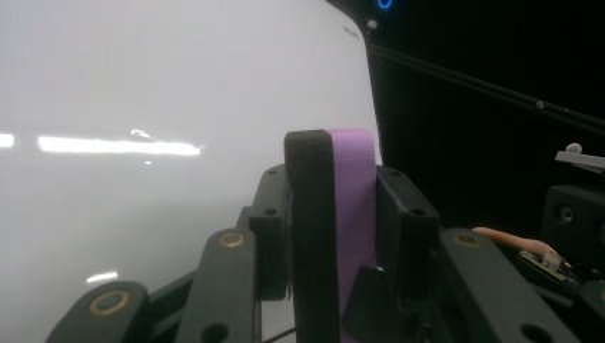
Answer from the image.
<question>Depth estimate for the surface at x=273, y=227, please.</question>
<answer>~2.9 inches</answer>
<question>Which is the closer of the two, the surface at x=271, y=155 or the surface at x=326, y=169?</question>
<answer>the surface at x=326, y=169</answer>
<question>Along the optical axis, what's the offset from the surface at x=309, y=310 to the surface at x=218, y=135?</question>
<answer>~3.9 inches</answer>
